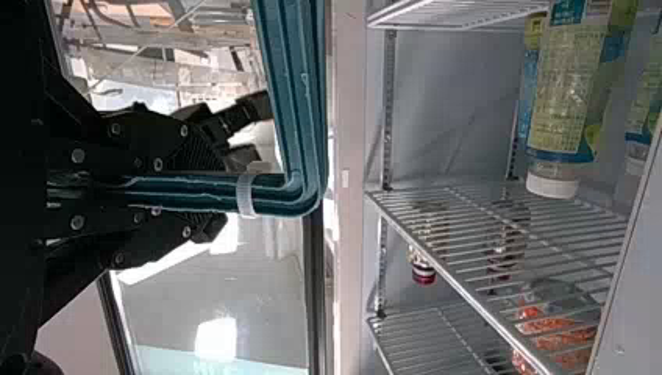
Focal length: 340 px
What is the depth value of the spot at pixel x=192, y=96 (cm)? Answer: 103.1 centimetres.
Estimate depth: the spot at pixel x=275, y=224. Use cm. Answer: 116.3 centimetres.
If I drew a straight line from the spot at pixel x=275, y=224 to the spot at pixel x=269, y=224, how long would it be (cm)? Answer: 2.2 centimetres.
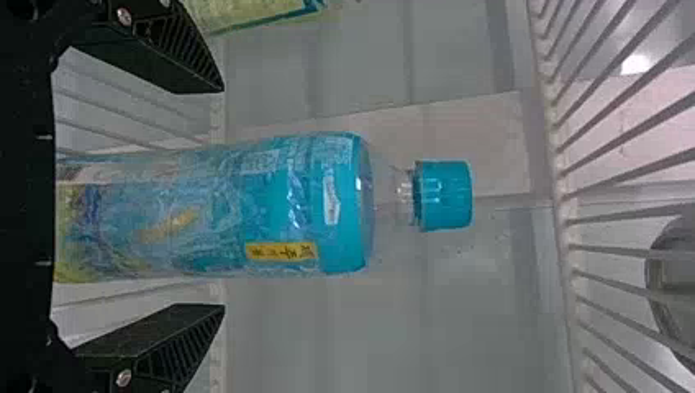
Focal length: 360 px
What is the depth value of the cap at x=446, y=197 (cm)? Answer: 14.1 centimetres.
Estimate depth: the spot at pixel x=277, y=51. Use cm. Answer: 35.5 centimetres.
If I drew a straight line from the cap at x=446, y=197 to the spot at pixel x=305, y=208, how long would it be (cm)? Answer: 5.5 centimetres.
